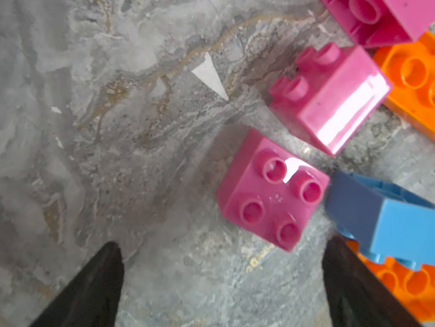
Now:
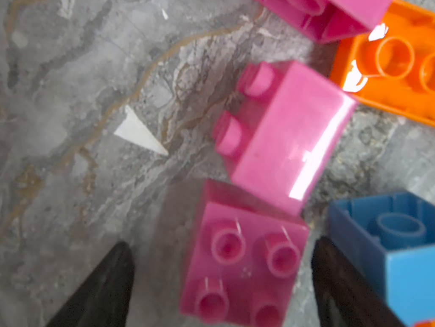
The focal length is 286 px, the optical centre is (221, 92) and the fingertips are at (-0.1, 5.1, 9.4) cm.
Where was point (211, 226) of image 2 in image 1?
[264, 154]
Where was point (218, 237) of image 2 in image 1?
[269, 162]
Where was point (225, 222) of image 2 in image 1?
[275, 153]
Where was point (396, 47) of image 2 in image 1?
[416, 65]
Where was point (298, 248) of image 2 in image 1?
[321, 188]
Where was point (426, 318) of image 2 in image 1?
[399, 255]
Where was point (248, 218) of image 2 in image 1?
[290, 157]
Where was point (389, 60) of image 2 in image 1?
[409, 73]
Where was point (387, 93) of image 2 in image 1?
[402, 97]
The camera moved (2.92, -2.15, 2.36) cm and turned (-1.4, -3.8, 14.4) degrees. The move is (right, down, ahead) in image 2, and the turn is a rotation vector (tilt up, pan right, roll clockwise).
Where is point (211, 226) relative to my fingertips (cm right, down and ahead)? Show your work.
Match in image 1: (264, 154)
Lens distortion: small
With the camera's turn undone = (264, 154) rotated by (1.4, 3.8, -14.4) degrees = (297, 132)
Disparity in y = 132 − 226 = -94 px
Pixels from centre = 132 − 92 = 40 px
Depth = (focal length × move down − pixels from centre × move ahead) ÷ disparity = (286 × (-2.15) − 40 × 2.36) ÷ (-94) = (-614.9 − 94.4) ÷ (-94) = -709.3 ÷ (-94) = 7.5 cm
Right of the camera ≈ -0.3 cm
Down from the camera ≈ 3.3 cm
Offset = (right, down, depth) − fingertips = (-0.3, 3.3, 7.5) − (-0.1, 5.1, 9.4) = (-0.2, -1.8, -1.9) cm
Between the fingers? no
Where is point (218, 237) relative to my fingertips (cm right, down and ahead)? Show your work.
Match in image 1: (269, 162)
Lens distortion: small
With the camera's turn undone = (269, 162) rotated by (1.4, 3.8, -14.4) degrees = (304, 139)
Disparity in y = 139 − 237 = -98 px
Pixels from centre = 139 − 92 = 47 px
Depth = (focal length × move down − pixels from centre × move ahead) ÷ disparity = (286 × (-2.15) − 47 × 2.36) ÷ (-98) = (-614.9 − 110.92) ÷ (-98) = -725.82 ÷ (-98) = 7.4 cm
Right of the camera ≈ -0.1 cm
Down from the camera ≈ 3.5 cm
Offset = (right, down, depth) − fingertips = (-0.1, 3.5, 7.4) − (-0.1, 5.1, 9.4) = (0.0, -1.6, -2.0) cm
Between the fingers? no
